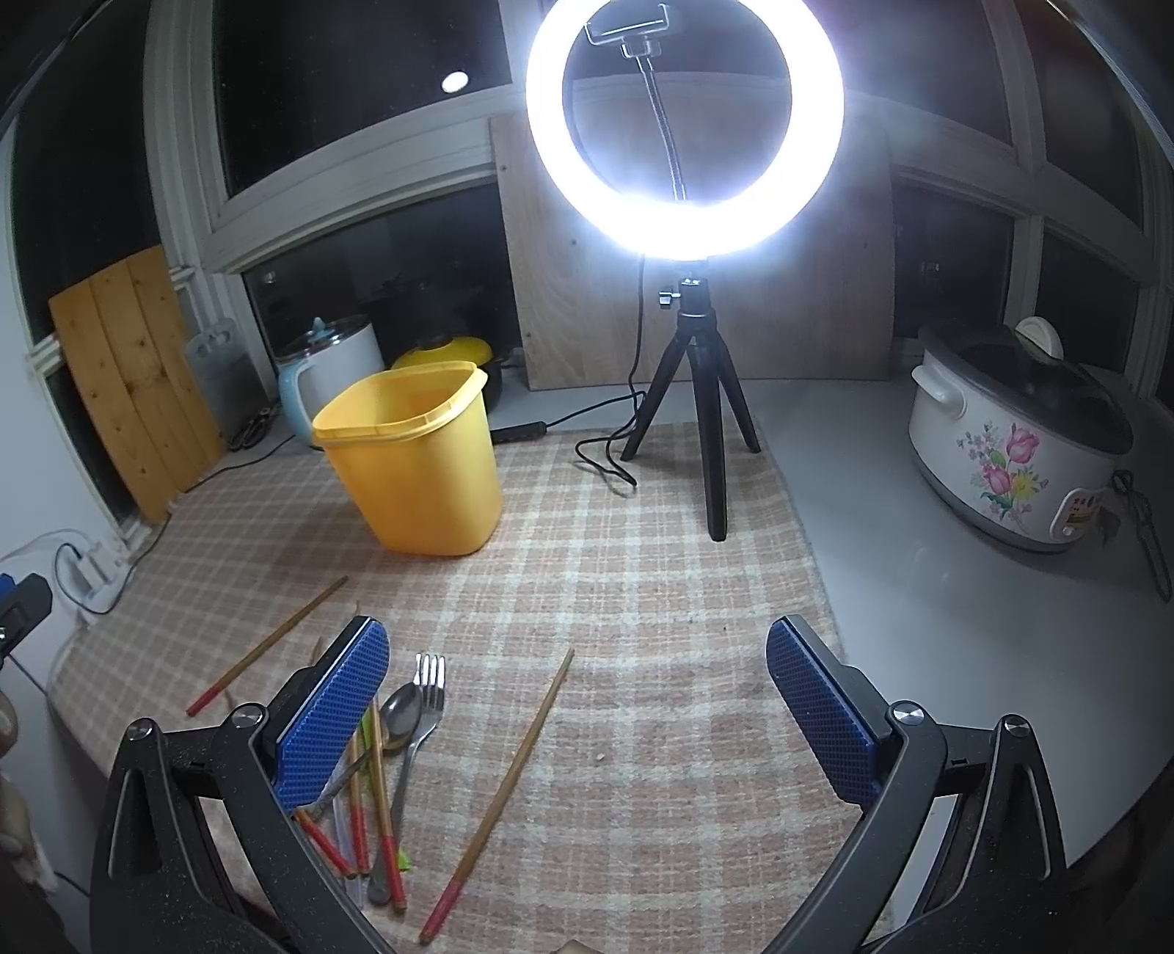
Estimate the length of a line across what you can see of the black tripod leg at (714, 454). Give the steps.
Physical span ≈ 16.2 cm
Opposite edges: (701, 340), (724, 539)
Apparent span = sqrt((724 - 701)^2 + (539 - 340)^2) = 200 px
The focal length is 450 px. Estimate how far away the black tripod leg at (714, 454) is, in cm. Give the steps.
Distance from the camera = focal length * physical span / apparent span = 450 * 16.2 / 200 = 36.5 cm
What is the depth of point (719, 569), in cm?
33.7
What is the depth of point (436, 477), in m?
0.328
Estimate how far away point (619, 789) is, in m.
0.214
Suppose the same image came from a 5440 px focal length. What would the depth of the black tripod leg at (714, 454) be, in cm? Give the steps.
Distance from the camera = focal length * physical span / apparent span = 5440 * 16.2 / 200 = 440.6 cm
